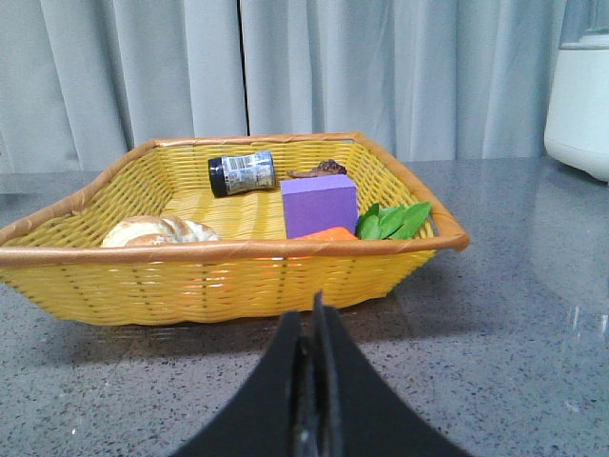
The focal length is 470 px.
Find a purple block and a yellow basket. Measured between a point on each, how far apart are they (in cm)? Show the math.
Purple block: at (318, 204), depth ≈ 36.8 cm
Yellow basket: at (252, 273), depth ≈ 27.0 cm
Difference in the image plane ≈ 6.0 cm
Depth difference = 36.8 - 27.0 = 9.8 cm
Total distance = √(difference in the image plane² + depth difference²) = √(6.0² + 9.8²) = 11.5 cm
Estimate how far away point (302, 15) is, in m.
0.708
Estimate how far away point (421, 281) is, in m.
0.372
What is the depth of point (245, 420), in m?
0.069
